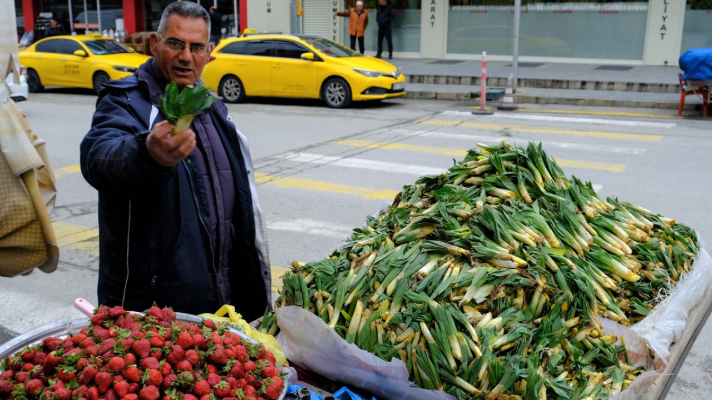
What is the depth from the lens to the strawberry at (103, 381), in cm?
192.7
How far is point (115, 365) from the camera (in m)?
1.962
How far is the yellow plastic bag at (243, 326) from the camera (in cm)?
265.6
